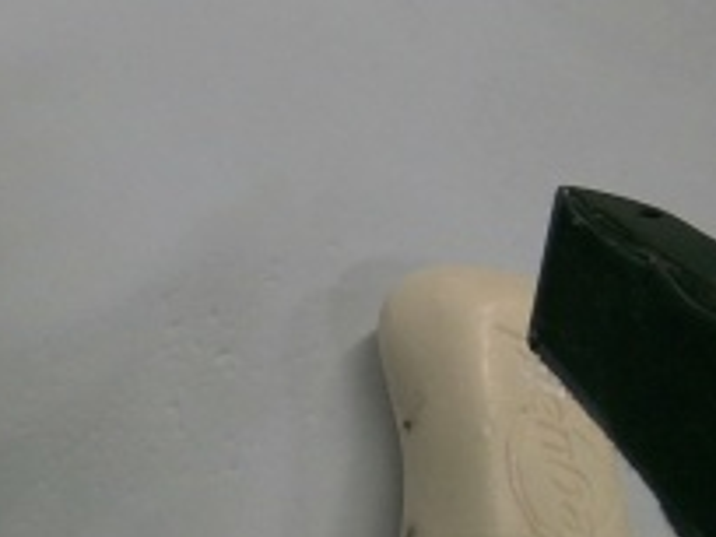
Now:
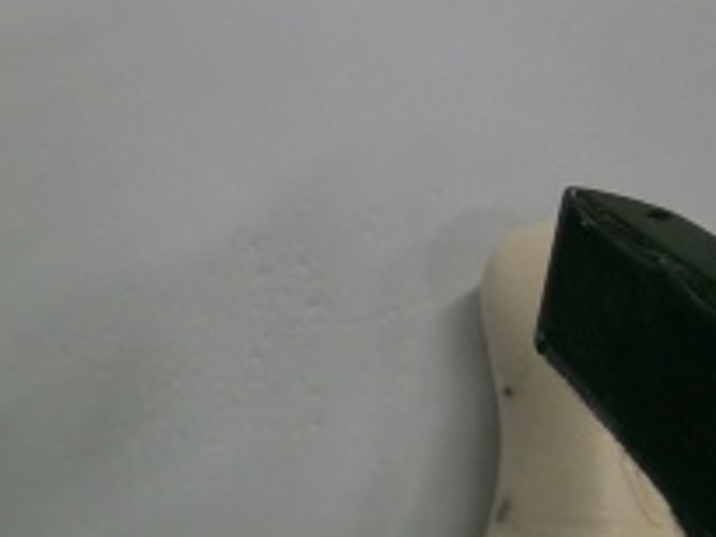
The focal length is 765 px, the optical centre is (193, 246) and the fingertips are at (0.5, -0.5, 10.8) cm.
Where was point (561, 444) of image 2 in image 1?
[457, 469]
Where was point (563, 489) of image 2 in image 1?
[461, 511]
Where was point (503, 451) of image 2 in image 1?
[406, 480]
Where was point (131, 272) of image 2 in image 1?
[48, 328]
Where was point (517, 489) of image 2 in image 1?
[421, 515]
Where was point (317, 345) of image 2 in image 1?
[230, 392]
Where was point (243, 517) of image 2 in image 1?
out of view
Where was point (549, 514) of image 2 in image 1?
[450, 535]
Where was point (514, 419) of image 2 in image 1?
[414, 450]
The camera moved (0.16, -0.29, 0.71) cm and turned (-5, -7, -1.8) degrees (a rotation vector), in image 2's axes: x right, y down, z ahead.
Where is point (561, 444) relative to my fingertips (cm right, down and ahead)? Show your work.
Match in image 1: (457, 469)
Lens distortion: small
Corrected for the turn = (457, 469) rotated by (5, 7, 1.8) degrees = (553, 417)
Parallax in y = 417 − 444 = -27 px
Pixels from centre = 417 − 246 = 171 px
Depth = (focal length × move down − pixels from centre × move ahead) / parallax = (765 × (-0.29) − 171 × 0.71) / (-27) = (-221.85 − 121.41) / (-27) = -343.26 / (-27) = 12.7 cm
Right of the camera = (x − centre x) × depth / focal length = (561 − 193) × 12.7 / 765 = 6.1 cm
Down from the camera = (y − centre y) × depth / focal length = (444 − 246) × 12.7 / 765 = 3.3 cm
From the fingertips = (right, down, depth) − fingertips = (6.1, 3.3, 12.7) − (0.5, -0.5, 10.8) = (5.6, 3.8, 1.9) cm
Between the fingers? no
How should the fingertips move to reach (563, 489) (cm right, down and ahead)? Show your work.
Match in image 1: (461, 511)
Lens distortion: small
Corrected for the turn = (461, 511) rotated by (5, 7, 1.8) degrees = (554, 459)
Parallax in y = 459 − 489 = -30 px
Pixels from centre = 459 − 246 = 213 px
Depth = (focal length × move down − pixels from centre × move ahead) / parallax = (765 × (-0.29) − 213 × 0.71) / (-30) = (-221.85 − 151.23) / (-30) = -373.08 / (-30) = 12.4 cm
Right of the camera = (x − centre x) × depth / focal length = (563 − 193) × 12.4 / 765 = 6.0 cm
Down from the camera = (y − centre y) × depth / focal length = (489 − 246) × 12.4 / 765 = 3.9 cm
From the fingertips = (right, down, depth) − fingertips = (6.0, 3.9, 12.4) − (0.5, -0.5, 10.8) = (5.5, 4.4, 1.6) cm
Between the fingers? no
